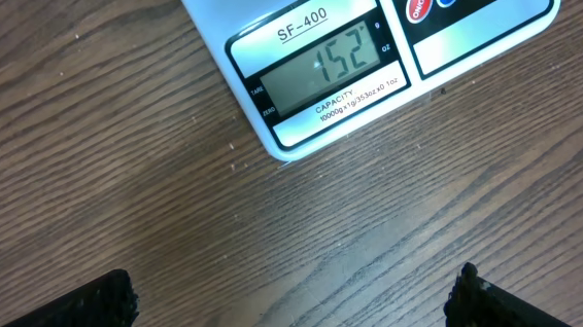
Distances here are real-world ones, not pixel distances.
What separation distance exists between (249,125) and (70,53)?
0.090 meters

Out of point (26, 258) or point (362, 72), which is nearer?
point (362, 72)

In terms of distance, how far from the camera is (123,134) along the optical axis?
169 mm

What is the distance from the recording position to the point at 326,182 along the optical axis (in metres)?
0.179

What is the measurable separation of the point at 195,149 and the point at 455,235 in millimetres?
153

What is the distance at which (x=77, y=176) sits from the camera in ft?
0.565

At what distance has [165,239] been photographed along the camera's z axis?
0.594 ft

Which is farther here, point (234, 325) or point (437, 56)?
point (234, 325)

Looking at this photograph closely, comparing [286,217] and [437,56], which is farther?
[286,217]

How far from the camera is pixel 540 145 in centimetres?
18.0

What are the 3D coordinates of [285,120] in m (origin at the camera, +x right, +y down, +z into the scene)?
(-0.002, -0.020, 0.154)

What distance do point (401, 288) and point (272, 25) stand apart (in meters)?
0.160

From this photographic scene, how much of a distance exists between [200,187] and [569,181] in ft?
0.677

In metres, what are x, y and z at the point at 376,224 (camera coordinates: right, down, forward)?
(0.048, 0.034, 0.185)

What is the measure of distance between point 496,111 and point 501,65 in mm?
24

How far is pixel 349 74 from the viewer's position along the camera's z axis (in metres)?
0.151

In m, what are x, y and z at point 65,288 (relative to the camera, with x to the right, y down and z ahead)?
(-0.125, 0.069, 0.184)

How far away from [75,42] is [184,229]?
4.13 inches

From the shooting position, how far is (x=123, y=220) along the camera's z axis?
0.178m

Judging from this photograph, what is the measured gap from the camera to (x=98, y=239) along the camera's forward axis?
179 millimetres

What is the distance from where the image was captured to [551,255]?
0.194 meters
